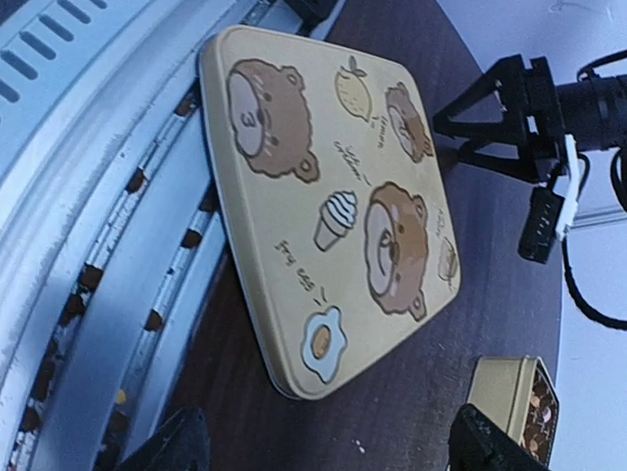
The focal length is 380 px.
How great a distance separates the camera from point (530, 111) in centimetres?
22.6

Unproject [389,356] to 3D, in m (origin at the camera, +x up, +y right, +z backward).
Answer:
(-0.075, 0.047, -0.223)

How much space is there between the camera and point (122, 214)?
12.6cm

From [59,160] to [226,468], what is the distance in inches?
5.41

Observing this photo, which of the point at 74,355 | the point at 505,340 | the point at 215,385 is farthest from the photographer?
the point at 505,340

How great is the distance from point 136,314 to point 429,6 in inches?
16.52

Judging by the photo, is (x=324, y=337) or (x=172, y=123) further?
(x=324, y=337)

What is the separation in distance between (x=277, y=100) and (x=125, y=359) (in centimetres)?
12.8

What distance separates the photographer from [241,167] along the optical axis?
0.15m

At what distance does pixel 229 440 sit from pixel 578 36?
609 millimetres

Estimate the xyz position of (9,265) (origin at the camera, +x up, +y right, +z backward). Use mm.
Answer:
(-10, -97, -93)

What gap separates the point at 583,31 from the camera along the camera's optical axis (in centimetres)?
38.6

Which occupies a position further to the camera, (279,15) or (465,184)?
(465,184)

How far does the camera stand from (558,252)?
651 mm

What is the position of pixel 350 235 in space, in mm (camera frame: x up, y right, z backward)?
(0, 19, -193)

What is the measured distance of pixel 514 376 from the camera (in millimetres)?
280

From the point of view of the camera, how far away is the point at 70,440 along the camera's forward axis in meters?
0.10

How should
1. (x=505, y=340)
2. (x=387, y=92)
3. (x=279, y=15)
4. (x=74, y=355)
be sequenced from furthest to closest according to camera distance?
(x=505, y=340) > (x=387, y=92) > (x=279, y=15) > (x=74, y=355)

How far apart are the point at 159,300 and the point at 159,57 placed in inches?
3.90

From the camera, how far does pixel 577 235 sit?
0.72 meters

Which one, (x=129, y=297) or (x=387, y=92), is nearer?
(x=129, y=297)

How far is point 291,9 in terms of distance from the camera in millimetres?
200

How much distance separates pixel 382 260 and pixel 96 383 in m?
0.16
